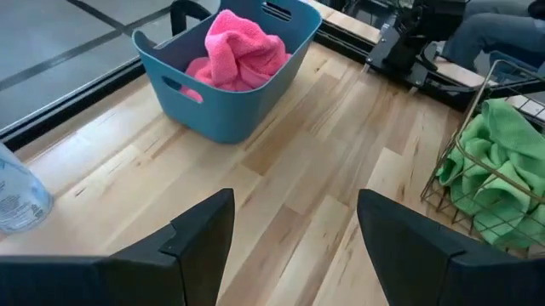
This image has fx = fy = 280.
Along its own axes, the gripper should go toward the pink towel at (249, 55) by five centimetres left and six centimetres up.
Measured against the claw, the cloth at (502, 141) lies right.
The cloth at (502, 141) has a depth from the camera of thirty-nine centimetres.
